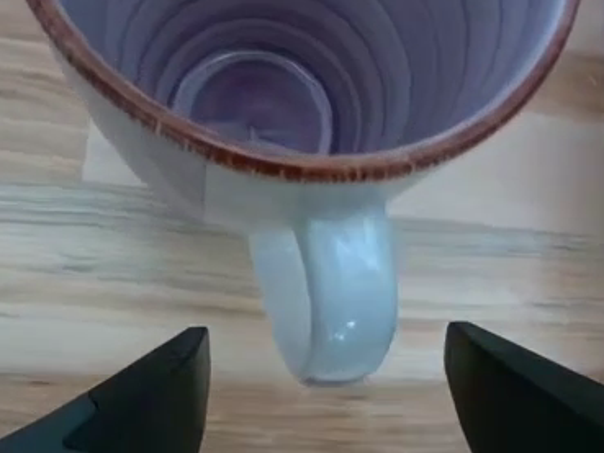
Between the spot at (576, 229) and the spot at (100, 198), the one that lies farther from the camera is the spot at (576, 229).
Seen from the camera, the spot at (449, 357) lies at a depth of 10.7 centimetres.
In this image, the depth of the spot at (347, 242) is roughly 8.5 centimetres.
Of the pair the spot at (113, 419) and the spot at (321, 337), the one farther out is the spot at (321, 337).
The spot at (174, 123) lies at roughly 6.4 centimetres from the camera.
